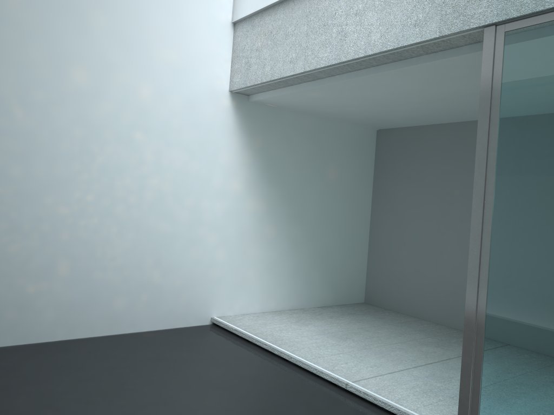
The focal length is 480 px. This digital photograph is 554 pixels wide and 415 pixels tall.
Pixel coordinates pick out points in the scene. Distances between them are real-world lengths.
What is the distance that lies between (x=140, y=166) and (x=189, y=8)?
1416 millimetres

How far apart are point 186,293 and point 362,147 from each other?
2568 mm

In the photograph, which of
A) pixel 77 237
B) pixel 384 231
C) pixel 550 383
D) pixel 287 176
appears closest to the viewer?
pixel 550 383

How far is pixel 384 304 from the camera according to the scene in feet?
17.3

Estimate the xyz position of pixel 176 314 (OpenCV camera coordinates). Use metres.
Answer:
(-0.86, 1.06, 4.09)

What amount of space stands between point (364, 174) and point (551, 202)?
3.35 meters

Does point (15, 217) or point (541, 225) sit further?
point (15, 217)

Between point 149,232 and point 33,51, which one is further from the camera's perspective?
point 149,232

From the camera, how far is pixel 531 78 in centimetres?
222

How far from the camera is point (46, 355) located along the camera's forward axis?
321 cm

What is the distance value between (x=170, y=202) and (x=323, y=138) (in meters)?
1.85

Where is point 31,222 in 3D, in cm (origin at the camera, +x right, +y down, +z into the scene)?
(-174, 22, 340)

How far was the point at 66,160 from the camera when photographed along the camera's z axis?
353cm

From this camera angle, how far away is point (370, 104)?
4233 millimetres

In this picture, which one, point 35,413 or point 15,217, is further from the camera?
point 15,217

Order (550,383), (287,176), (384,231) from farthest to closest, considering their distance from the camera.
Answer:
1. (384,231)
2. (287,176)
3. (550,383)

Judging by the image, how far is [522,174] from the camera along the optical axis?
7.28 feet

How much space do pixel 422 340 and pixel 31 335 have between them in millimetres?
3065

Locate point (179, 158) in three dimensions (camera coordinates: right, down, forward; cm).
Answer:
(-82, -27, 407)

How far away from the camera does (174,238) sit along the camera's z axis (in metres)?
4.06

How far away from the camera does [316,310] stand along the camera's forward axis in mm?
4915

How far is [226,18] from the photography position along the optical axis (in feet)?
14.1

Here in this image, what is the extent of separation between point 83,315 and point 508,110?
3188 mm
